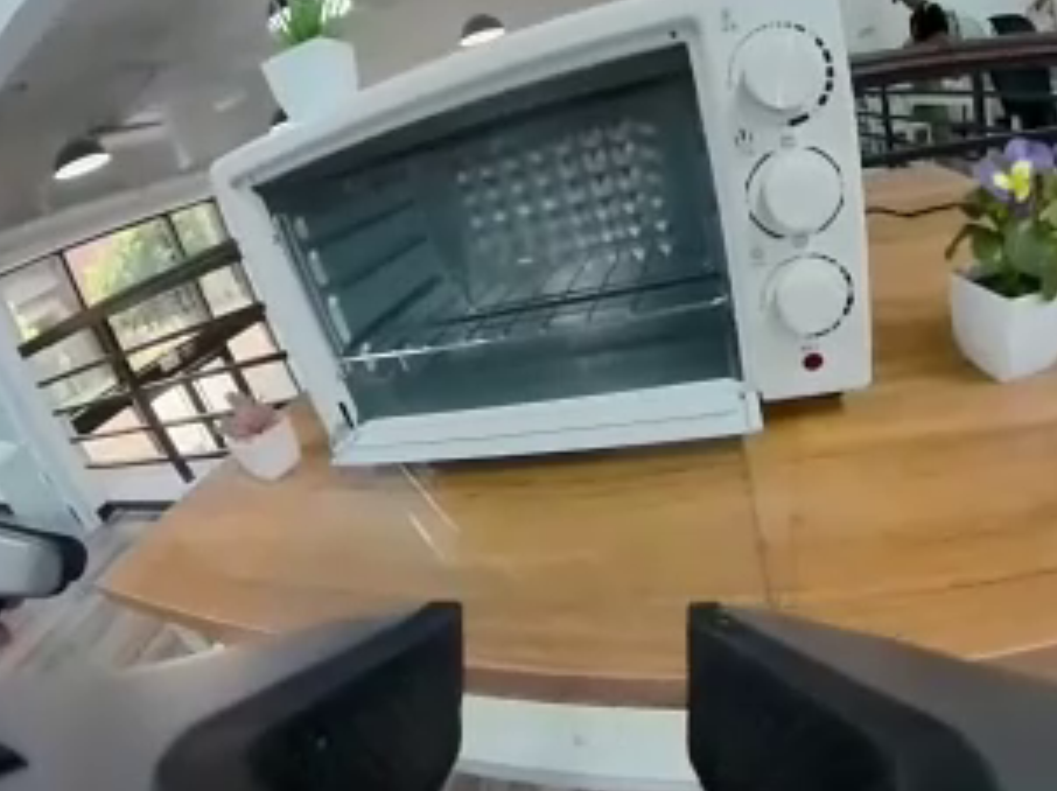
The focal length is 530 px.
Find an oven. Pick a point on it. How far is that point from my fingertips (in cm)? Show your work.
Where the fingertips would meet: at (539, 599), depth ≈ 10.7 cm
Oven: at (544, 250), depth ≈ 57.6 cm
Ahead = object depth − fingertip depth = 57.6 − 10.7 = 46.9 cm
Right of the fingertips ≈ -2.4 cm
Down from the fingertips ≈ -16.4 cm
Total distance = √(ahead² + right² + down²) = √(46.9² + (-2.4)² + (-16.4)²) = 49.7 cm
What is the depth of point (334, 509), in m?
0.38
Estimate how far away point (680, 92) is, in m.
0.31
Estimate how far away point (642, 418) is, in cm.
34.5
